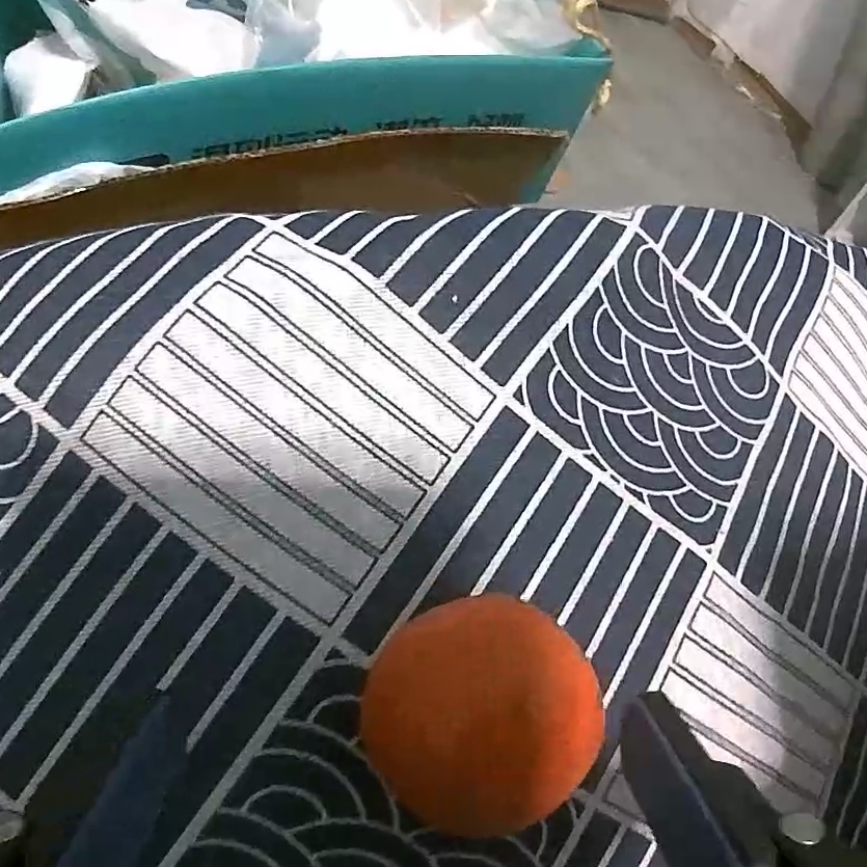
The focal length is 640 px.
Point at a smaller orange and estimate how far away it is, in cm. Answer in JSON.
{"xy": [482, 720], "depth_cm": 10.0}
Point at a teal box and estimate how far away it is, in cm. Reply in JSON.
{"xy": [314, 101], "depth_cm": 24.7}
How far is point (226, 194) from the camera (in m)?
0.279
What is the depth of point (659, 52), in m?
1.075
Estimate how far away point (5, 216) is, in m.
0.230
